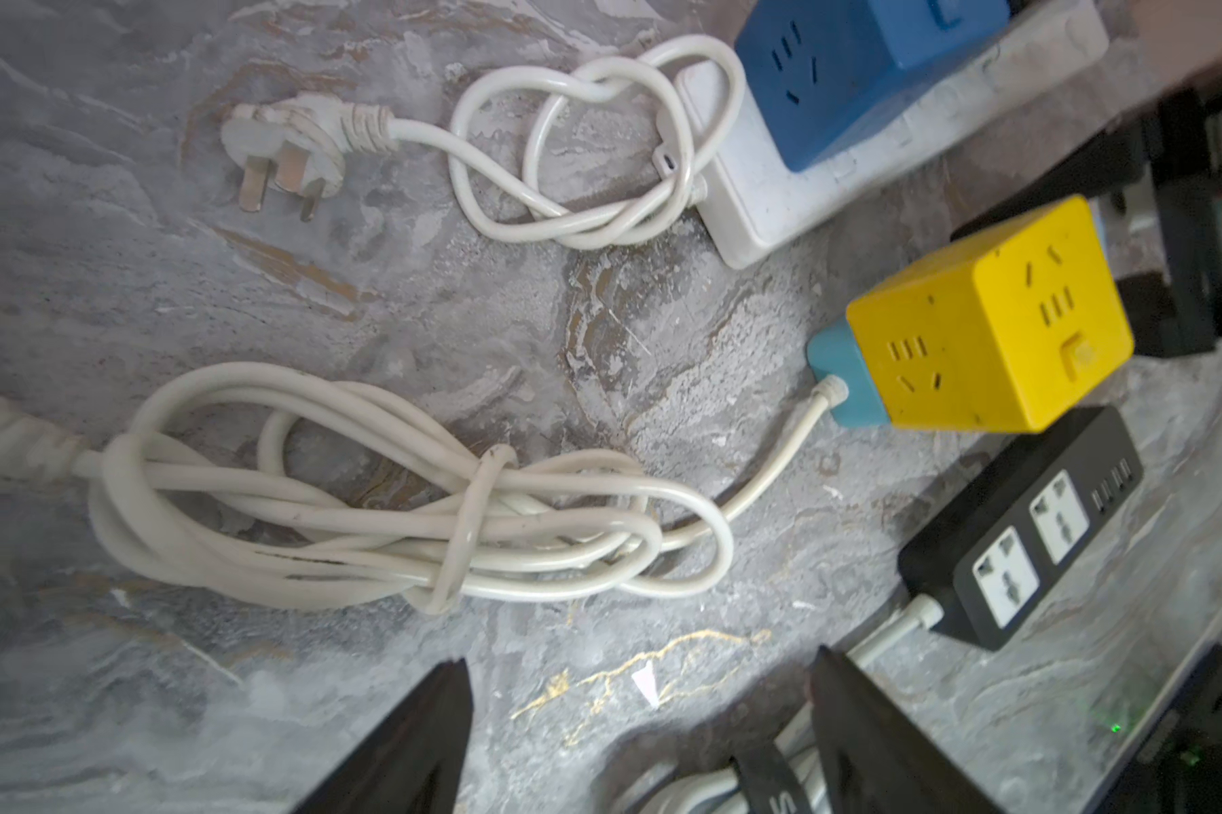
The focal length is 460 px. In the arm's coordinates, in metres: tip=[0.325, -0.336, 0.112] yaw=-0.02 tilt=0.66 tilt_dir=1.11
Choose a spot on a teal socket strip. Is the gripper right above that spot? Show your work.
Teal socket strip: at (842, 384)
Spot straight below the gripper: (572, 587)
Offset right in the image ≈ 0.126 m
Offset up in the image ≈ 0.079 m
Image right, in the arm's axes = (cos(yaw), sin(yaw)) = (cos(-0.02), sin(-0.02)) = (1.000, -0.020)
Image up, in the arm's axes = (-sin(yaw), cos(yaw)) = (0.020, 1.000)
Move = offset right × image right + offset up × image up = 0.126 × (1.000, -0.020) + 0.079 × (0.020, 1.000) = (0.128, 0.076) m
Target = tip + move = (0.325, -0.336) + (0.128, 0.076) = (0.453, -0.260) m
Distance to move = √(0.128² + 0.076²) = 0.149 m
Lined up (within 0.02 m)? 0.149 ≥ 0.02, so no
